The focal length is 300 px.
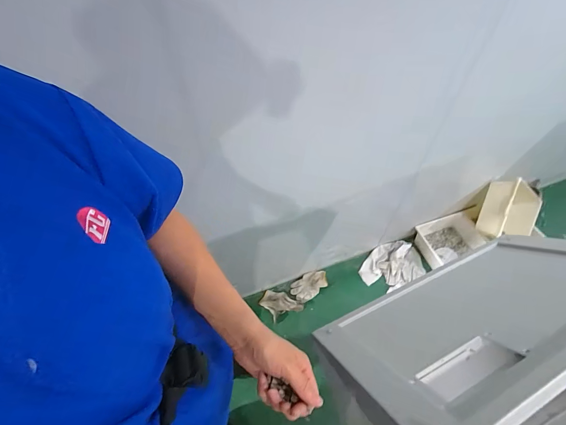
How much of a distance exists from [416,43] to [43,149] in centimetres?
62.5

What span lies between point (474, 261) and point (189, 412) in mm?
618

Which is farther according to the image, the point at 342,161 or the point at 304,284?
the point at 304,284

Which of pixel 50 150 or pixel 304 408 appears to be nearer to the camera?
pixel 50 150

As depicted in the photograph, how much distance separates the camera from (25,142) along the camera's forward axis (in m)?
0.199

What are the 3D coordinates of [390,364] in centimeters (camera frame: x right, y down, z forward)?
(15.6, 22.1, 44.1)

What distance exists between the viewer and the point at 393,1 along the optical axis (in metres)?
0.495

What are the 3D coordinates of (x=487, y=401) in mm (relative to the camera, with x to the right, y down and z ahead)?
(226, 209, 335)

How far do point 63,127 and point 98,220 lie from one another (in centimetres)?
7.4

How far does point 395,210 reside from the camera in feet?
4.649

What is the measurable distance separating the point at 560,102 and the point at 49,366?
168.9 centimetres

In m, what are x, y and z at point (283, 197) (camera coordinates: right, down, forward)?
(0.002, -0.046, 0.903)

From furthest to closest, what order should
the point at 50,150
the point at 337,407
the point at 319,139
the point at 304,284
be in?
1. the point at 304,284
2. the point at 337,407
3. the point at 319,139
4. the point at 50,150

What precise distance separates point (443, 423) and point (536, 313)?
25.3 centimetres

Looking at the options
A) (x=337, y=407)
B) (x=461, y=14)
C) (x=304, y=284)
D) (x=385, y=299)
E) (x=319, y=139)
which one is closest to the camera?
(x=461, y=14)

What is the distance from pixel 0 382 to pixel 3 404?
0.039 feet

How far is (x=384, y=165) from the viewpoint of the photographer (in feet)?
2.818

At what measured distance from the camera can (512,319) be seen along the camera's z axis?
18.16 inches

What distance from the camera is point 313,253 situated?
136.5cm

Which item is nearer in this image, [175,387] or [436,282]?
[175,387]

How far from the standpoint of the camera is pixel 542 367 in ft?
1.161

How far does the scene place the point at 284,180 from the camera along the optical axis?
0.895m

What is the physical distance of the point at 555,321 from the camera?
42.2cm
